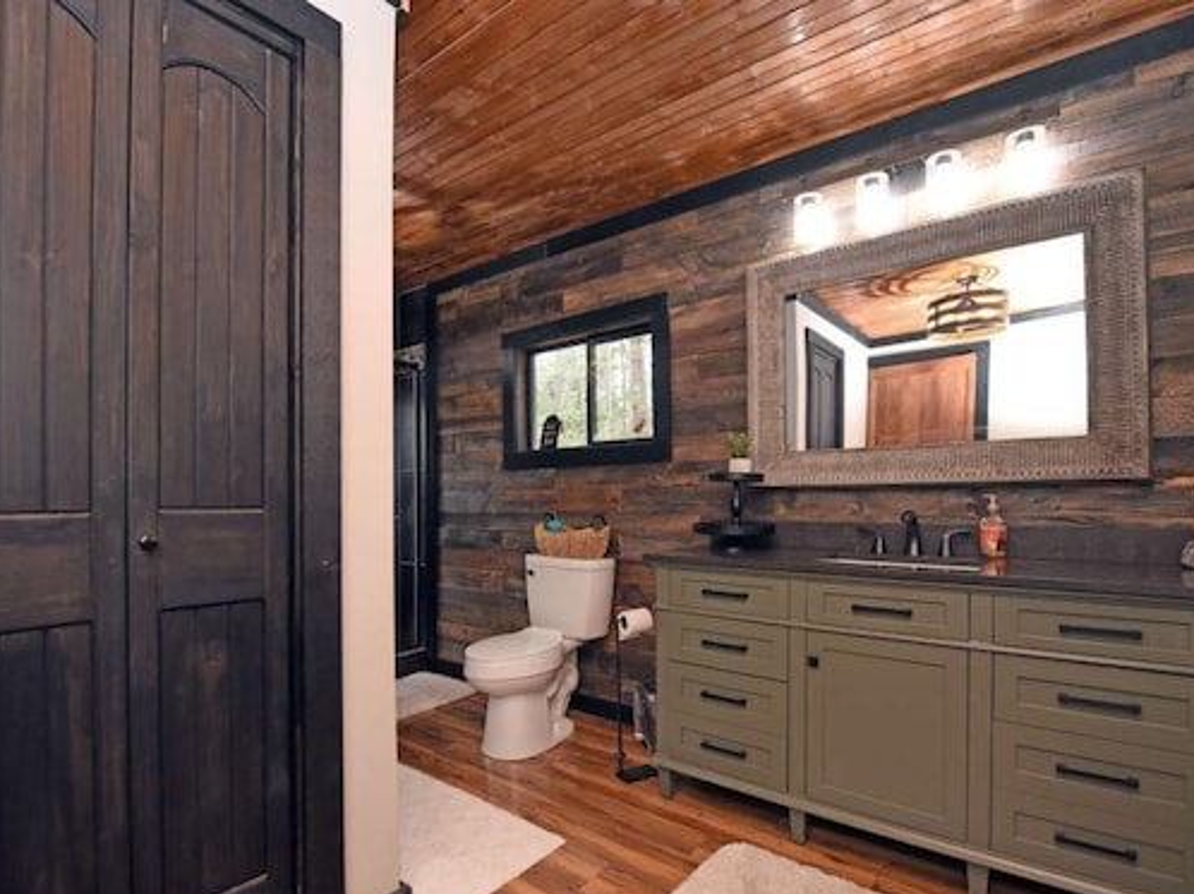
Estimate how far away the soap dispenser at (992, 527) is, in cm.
200.2
